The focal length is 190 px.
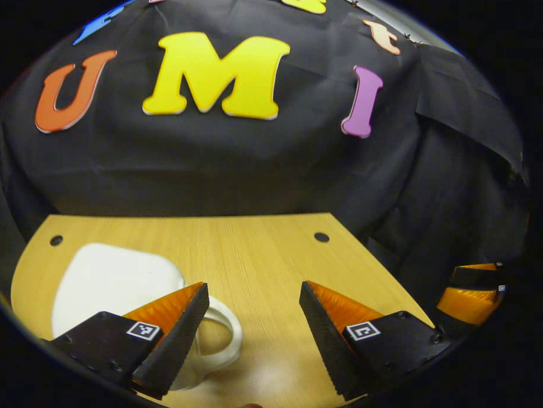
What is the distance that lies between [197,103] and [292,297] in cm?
55.9

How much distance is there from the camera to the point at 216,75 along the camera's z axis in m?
0.34

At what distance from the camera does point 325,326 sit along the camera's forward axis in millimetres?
80

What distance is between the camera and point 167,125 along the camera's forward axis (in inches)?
14.75

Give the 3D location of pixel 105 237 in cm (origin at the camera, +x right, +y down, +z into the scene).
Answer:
(-44.7, 10.1, 35.5)

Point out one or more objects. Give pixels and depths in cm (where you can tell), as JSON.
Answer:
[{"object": "wooden table", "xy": [260, 245], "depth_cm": 51.0}, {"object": "small white hard-shell suitcase", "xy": [113, 281]}]

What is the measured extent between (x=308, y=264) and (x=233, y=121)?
1.534 feet

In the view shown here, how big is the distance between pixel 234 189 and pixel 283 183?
0.16m

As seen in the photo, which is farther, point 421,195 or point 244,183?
point 421,195

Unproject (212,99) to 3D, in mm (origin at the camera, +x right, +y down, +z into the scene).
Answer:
(-139, -291, 379)

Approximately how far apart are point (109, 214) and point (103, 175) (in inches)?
5.80

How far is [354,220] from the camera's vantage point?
82.4 cm

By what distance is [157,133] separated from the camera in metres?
0.38

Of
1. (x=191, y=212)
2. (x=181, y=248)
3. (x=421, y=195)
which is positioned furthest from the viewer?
(x=421, y=195)

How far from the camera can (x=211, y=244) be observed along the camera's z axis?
0.47 metres

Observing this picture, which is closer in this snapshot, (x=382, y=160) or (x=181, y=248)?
(x=181, y=248)

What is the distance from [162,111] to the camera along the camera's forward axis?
35.0cm

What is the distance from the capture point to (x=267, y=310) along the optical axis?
32.7cm
